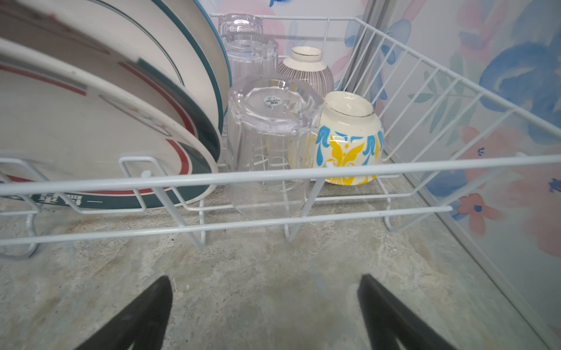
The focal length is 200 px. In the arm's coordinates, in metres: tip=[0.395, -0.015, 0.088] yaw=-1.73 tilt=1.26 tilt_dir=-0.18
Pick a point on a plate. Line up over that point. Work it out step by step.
Plate: at (41, 33)
Spot straight below the gripper: (257, 323)
Error right in the picture: about -0.076 m
Error up in the picture: about 0.045 m
Picture right, in the arm's axes = (cos(yaw), sin(yaw)) = (cos(-1.73), sin(-1.73)) = (-0.159, -0.987)
Picture up, in the arm's axes = (-sin(yaw), cos(yaw)) = (0.987, -0.159)
Move = error right * picture right + error up * picture up = -0.076 * (-0.159, -0.987) + 0.045 * (0.987, -0.159) = (0.056, 0.068) m
Goal = tip + move = (0.395, -0.015) + (0.056, 0.068) = (0.451, 0.053) m
Distance to move = sqrt(0.056^2 + 0.068^2) = 0.088 m
Lined up already (within 0.02 m)? 0.088 >= 0.02, so no
